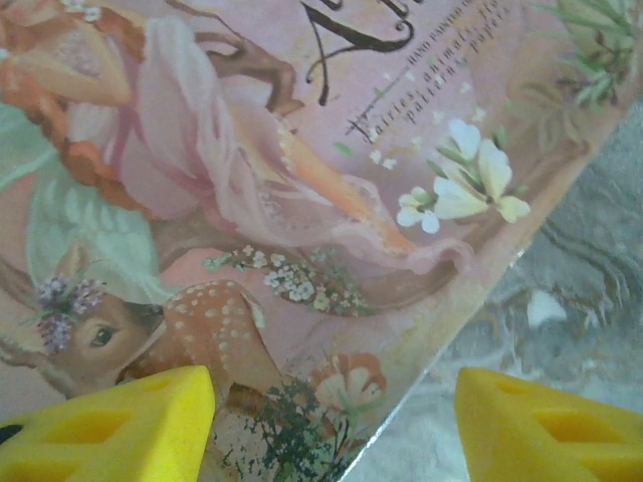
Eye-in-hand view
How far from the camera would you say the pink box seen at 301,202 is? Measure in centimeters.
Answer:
About 10 centimeters.
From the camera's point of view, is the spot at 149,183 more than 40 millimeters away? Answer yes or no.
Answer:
Yes.
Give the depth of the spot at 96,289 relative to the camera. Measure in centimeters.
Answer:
Roughly 9 centimeters.
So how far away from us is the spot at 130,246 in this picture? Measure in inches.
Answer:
I'd estimate 4 inches.
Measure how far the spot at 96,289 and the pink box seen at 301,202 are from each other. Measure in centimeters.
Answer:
Close to 5 centimeters.
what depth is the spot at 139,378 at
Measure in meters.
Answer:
Somewhere near 0.09 meters.
